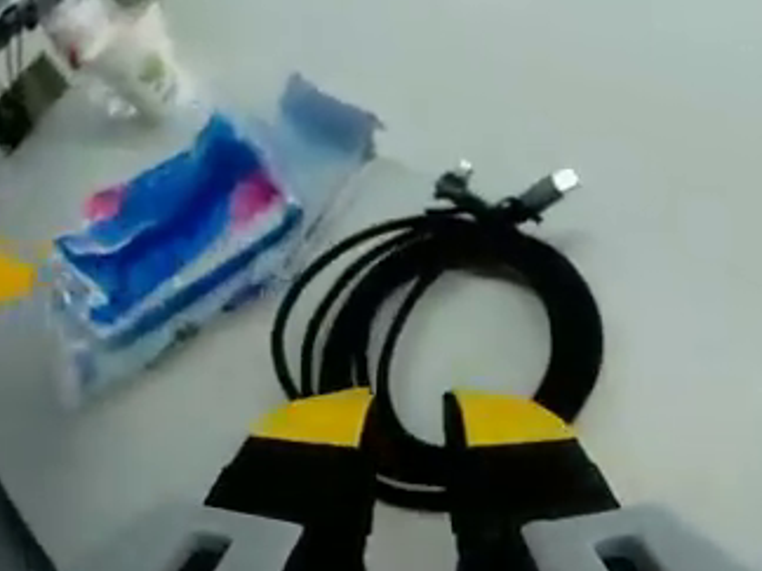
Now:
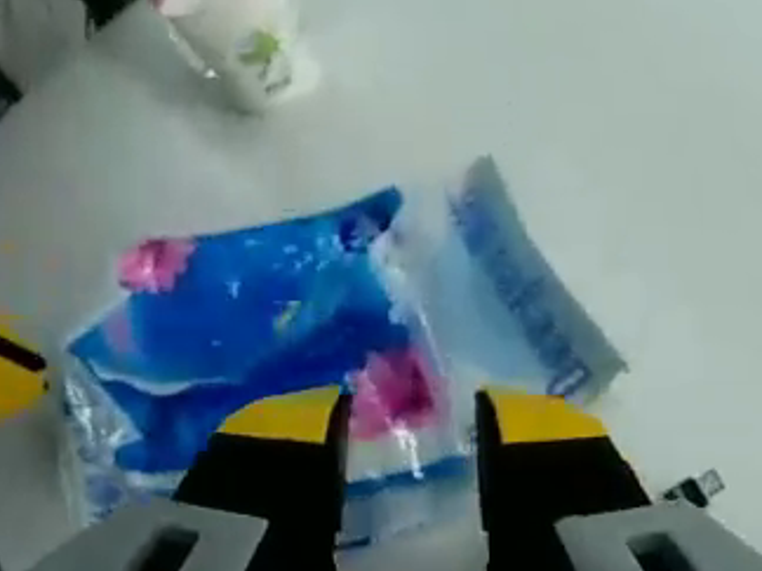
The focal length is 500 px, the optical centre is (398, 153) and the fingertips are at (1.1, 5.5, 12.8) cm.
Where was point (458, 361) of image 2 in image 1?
[292, 169]
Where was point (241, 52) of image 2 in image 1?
[140, 74]
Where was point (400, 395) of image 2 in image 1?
[258, 196]
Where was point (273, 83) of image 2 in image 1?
[166, 92]
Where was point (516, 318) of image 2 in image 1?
[326, 136]
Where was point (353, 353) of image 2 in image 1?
[228, 185]
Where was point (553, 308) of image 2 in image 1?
[342, 120]
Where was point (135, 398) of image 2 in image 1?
[101, 265]
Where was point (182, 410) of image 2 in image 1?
[133, 262]
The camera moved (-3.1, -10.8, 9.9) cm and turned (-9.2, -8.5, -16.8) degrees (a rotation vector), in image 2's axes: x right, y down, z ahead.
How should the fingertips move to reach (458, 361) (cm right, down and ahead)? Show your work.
In image 1: (292, 169)
Lens distortion: small
Without the rotation = (292, 169) rotated by (9.2, 8.5, 16.8) degrees = (378, 69)
Shift in y = 69 - 361 = -292 px
Pixels from centre = 69 - 153 = -84 px
Depth = (focal length * move down - pixels from centre * move ahead) / shift = (500 * (-10.8) - (-84) * 9.9) / (-292) = (-5400 - (-831.6)) / (-292) = -4568.4 / (-292) = 15.6 cm
Right of the camera: about 2.0 cm
Down from the camera: about 7.0 cm
Offset = (right, down, depth) - fingertips = (2.0, 7.0, 15.6) - (1.1, 5.5, 12.8) = (0.9, 1.5, 2.8) cm
Between the fingers? no
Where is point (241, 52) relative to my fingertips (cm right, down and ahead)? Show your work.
In image 1: (140, 74)
Lens distortion: too large to triangulate
Depth by eye: about 24.2 cm
Right of the camera: about -8.0 cm
Down from the camera: about -5.1 cm
Offset = (right, down, depth) - fingertips = (-8.0, -5.1, 24.2) - (1.1, 5.5, 12.8) = (-9.1, -10.6, 11.4) cm
Between the fingers? no
